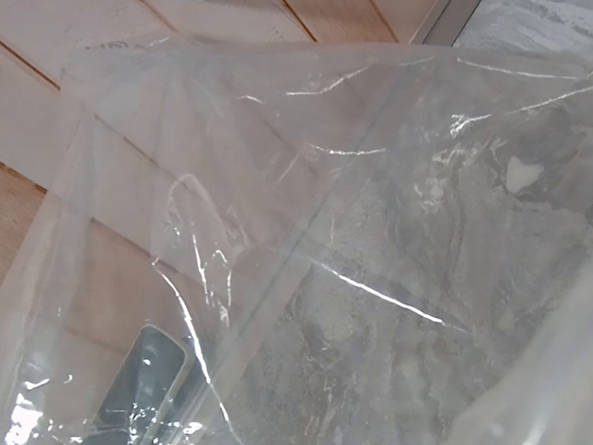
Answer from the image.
How much distance separates the camera from pixel [334, 398]? A rough figure will do. Reply in plain English.
Pixel [334, 398] sits about 248 millimetres away.

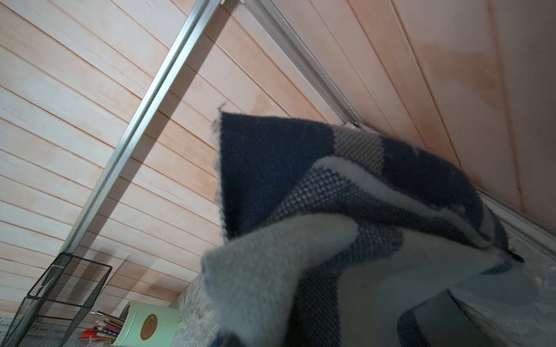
How much distance separates the camera from pixel [97, 76]? A rough figure will do. Reply in plain English.
Pixel [97, 76] sits about 390 millimetres away.

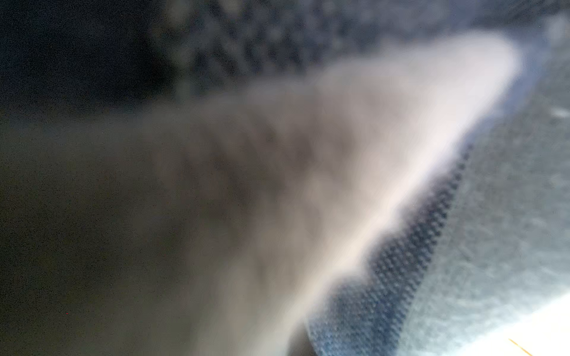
How much distance separates the camera from pixel [297, 285]? A rough figure will do. Reply in plain English.
Pixel [297, 285] sits about 50 millimetres away.

